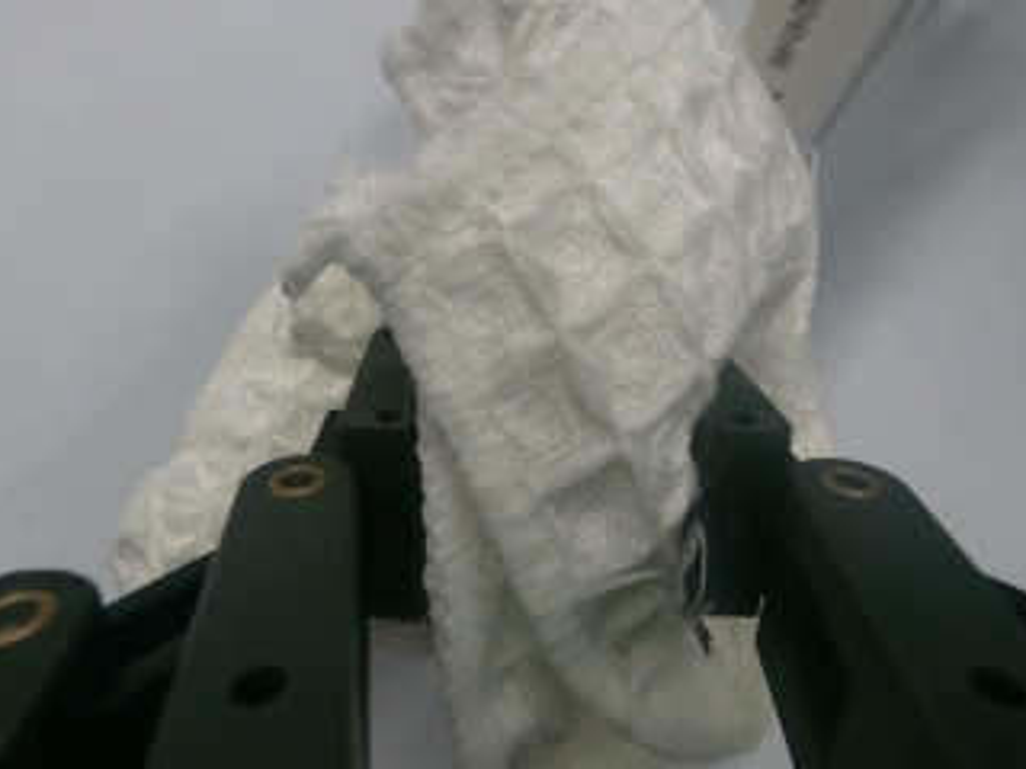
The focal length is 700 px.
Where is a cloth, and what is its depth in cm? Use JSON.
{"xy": [581, 257], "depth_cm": 8.1}
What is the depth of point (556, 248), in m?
0.08
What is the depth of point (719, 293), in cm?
8.6
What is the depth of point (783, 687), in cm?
7.4
